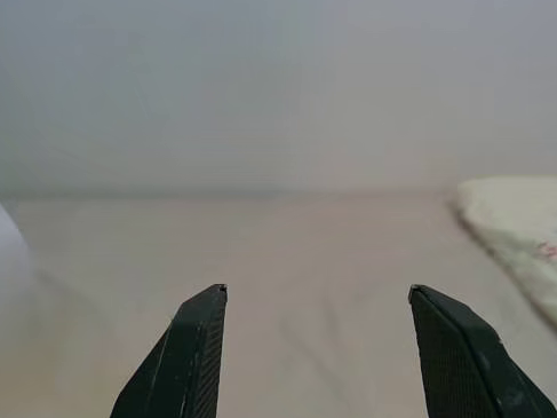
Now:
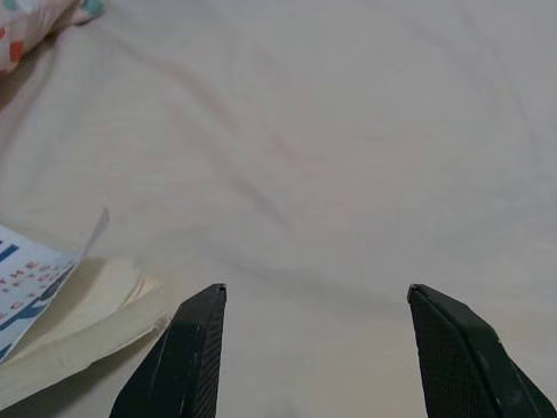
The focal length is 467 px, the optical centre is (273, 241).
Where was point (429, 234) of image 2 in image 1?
out of view
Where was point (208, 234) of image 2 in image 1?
out of view
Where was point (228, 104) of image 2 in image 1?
out of view
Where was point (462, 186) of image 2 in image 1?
out of view
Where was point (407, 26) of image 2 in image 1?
[283, 335]
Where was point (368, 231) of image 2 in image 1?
out of view
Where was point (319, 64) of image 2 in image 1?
hidden
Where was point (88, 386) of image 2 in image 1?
out of view
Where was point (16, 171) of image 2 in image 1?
out of view
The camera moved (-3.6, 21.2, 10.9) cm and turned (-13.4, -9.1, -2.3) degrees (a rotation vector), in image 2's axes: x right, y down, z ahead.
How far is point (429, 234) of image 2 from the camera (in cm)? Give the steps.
Same point in image 1: out of view, so can't triangulate
Depth: about 29.8 cm
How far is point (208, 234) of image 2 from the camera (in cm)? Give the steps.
Same point in image 1: out of view, so can't triangulate
Depth: about 30.5 cm
